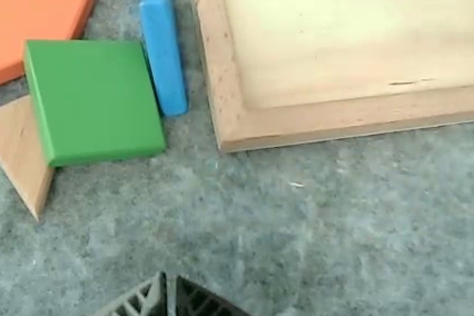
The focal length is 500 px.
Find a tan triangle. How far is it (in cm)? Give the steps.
Location: (8, 127)
Opposite edges: (1, 107), (44, 202)
Span in pixels = √((44 - 1)² + (202 - 107)²) = 104 px
Real span ≈ 3.2 cm
Depth = focal length × real span / span in pixels = 500 × 3.2 / 104 = 15.4 cm
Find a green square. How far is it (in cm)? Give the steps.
Location: (89, 86)
Opposite edges: (86, 41), (102, 159)
Span in pixels = √((102 - 86)² + (159 - 41)²) = 119 px
Real span ≈ 3.7 cm
Depth = focal length × real span / span in pixels = 500 × 3.7 / 119 = 15.5 cm
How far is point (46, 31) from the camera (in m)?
0.160
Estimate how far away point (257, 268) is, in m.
0.158
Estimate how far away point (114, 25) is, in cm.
16.9
